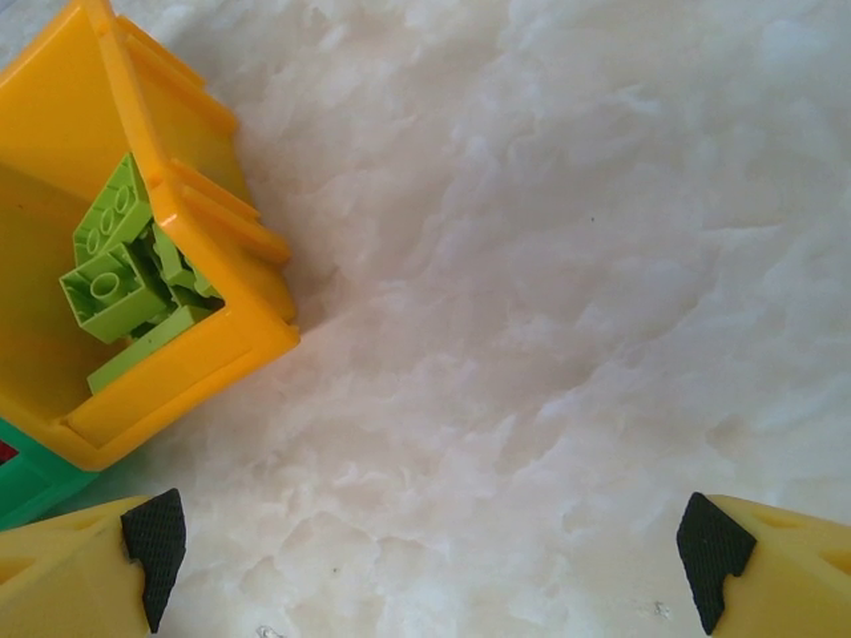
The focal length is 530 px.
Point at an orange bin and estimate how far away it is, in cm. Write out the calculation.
Position in the image: (96, 93)
Edges: (149, 37), (149, 437)
Size in the image = 437 - 37 = 400 px
Real size ≈ 17.8 cm
Distance from the camera = focal length * real size / size in the image = 530 * 17.8 / 400 = 23.6 cm
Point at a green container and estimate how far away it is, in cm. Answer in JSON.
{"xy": [36, 479], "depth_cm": 23.1}
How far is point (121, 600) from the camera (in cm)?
7.7
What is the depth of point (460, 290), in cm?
21.2
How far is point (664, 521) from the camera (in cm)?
16.6
